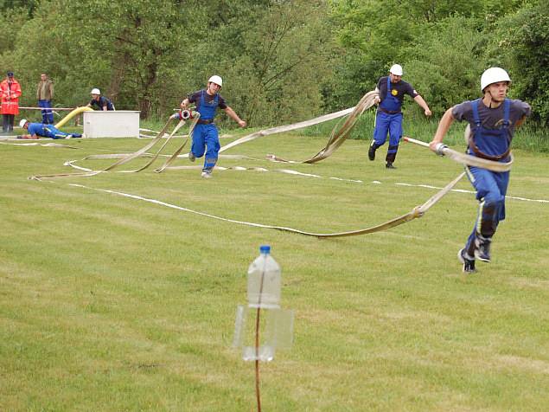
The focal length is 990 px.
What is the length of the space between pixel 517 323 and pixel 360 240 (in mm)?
3947

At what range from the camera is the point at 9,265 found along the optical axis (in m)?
9.36

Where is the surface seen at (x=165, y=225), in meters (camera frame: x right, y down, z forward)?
(-1.32, 0.24, 11.96)

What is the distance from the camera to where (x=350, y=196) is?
15.6m

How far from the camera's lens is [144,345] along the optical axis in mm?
6586

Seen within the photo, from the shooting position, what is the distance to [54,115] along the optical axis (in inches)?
1788

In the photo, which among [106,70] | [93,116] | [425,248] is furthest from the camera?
[106,70]

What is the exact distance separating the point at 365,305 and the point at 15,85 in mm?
29484

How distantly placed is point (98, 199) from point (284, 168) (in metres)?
7.35

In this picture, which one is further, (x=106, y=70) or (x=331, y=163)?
(x=106, y=70)

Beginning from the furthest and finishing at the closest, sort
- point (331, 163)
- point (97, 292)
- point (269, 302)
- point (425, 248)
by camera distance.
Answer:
1. point (331, 163)
2. point (425, 248)
3. point (97, 292)
4. point (269, 302)

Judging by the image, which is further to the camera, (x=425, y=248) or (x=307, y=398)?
(x=425, y=248)

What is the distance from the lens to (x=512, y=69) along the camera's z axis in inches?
1082

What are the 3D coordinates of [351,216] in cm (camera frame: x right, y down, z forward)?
(103, 15, 1327)

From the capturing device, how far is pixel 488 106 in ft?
30.1

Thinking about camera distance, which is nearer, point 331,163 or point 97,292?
point 97,292

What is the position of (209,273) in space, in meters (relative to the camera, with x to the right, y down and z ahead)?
(-0.60, 0.62, 9.06)

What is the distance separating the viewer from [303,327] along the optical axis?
7.09 metres

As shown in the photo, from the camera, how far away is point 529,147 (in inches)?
1011

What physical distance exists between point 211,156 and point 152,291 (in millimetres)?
10383

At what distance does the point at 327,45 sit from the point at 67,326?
45.4 meters

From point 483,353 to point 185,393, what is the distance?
2071mm

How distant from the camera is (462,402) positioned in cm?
549
